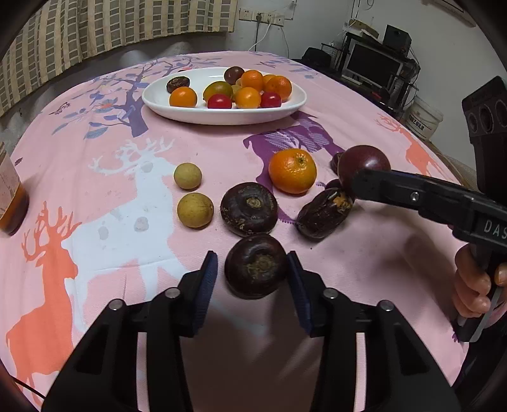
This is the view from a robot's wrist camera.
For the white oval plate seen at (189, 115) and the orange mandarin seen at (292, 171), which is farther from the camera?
white oval plate
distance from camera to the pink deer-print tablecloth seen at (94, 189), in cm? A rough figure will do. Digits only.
14
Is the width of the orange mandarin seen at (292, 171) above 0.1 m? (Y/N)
N
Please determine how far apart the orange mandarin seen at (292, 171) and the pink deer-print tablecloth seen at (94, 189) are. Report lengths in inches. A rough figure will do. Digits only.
7
